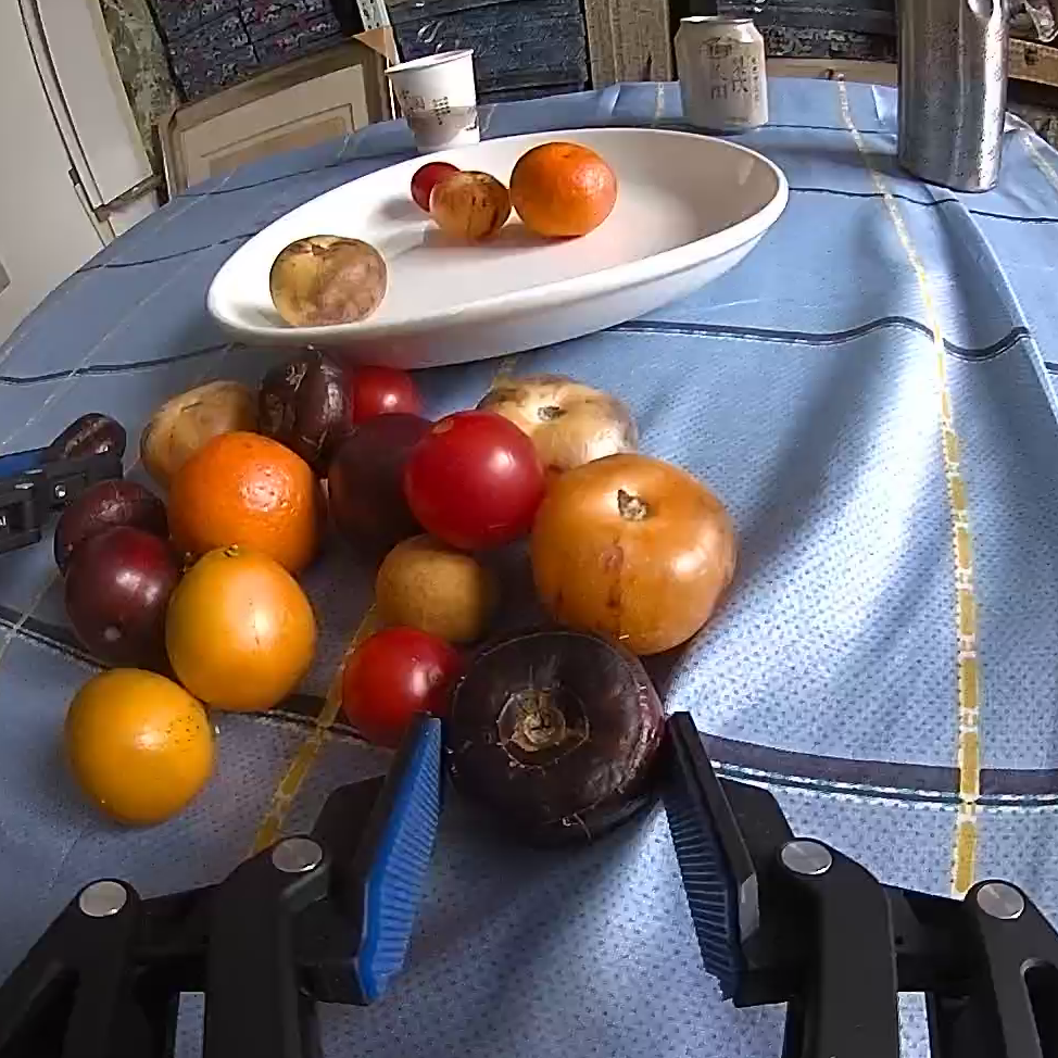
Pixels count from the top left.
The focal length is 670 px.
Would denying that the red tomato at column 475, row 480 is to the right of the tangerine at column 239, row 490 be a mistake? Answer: Yes.
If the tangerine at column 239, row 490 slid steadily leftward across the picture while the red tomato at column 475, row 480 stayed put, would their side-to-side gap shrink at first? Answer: No.
